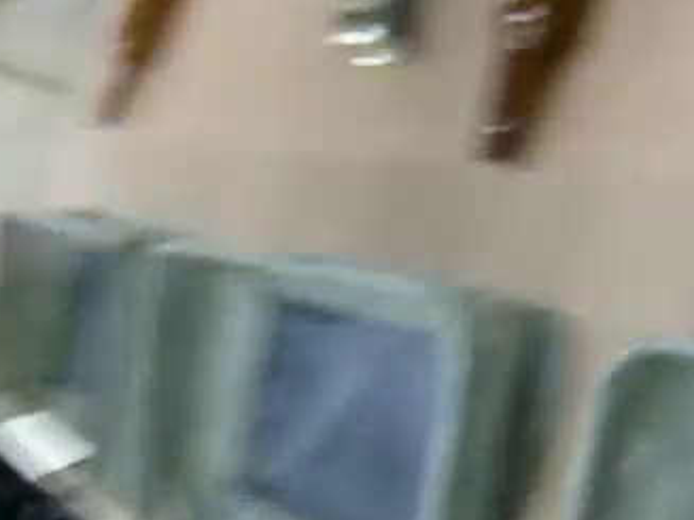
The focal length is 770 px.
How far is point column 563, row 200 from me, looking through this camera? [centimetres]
45.9 cm
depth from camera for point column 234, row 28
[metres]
0.749 m
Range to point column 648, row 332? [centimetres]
40.5 cm
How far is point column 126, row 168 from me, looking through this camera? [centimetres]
83.6 cm
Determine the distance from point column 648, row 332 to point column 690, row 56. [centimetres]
16.8 cm
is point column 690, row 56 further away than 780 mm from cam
no
